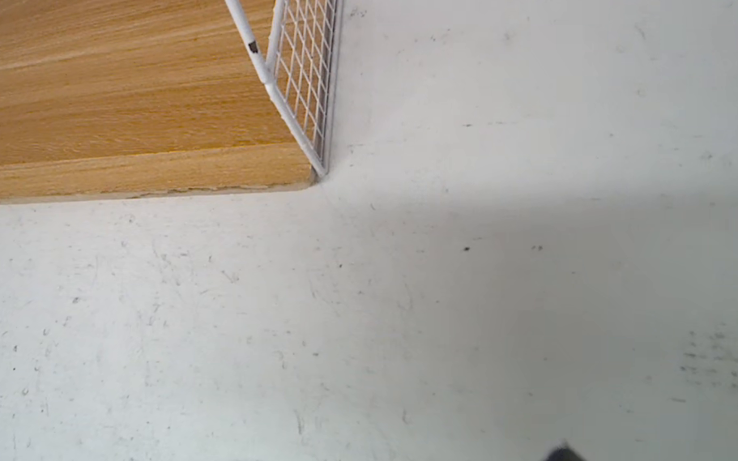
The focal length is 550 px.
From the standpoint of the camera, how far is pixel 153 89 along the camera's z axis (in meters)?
0.304

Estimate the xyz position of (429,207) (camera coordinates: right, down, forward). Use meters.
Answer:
(0.026, -0.011, 0.263)

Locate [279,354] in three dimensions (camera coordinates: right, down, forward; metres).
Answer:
(-0.042, 0.051, 0.252)

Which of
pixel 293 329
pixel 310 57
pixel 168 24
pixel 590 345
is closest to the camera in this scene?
pixel 590 345

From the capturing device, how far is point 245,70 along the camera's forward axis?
294mm

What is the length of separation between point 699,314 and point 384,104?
0.153 meters

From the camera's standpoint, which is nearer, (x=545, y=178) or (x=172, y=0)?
(x=545, y=178)

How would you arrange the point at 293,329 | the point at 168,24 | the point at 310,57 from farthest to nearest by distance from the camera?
1. the point at 168,24
2. the point at 310,57
3. the point at 293,329

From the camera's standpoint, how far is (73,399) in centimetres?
26.2

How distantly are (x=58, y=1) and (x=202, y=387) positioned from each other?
291 millimetres

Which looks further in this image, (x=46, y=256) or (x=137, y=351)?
(x=46, y=256)

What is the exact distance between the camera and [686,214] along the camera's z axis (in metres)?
0.243

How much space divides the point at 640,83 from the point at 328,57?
14.8cm

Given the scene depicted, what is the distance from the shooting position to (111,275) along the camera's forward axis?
282 millimetres

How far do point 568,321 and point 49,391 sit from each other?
24.5cm

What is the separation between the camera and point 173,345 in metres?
0.262

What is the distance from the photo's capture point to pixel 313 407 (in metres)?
0.242

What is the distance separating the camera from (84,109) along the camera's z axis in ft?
1.016

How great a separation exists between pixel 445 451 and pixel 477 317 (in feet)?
0.165

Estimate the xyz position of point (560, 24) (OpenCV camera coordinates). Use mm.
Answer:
(92, -97, 283)

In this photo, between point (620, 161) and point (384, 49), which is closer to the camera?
point (620, 161)

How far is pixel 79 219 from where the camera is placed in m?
0.299
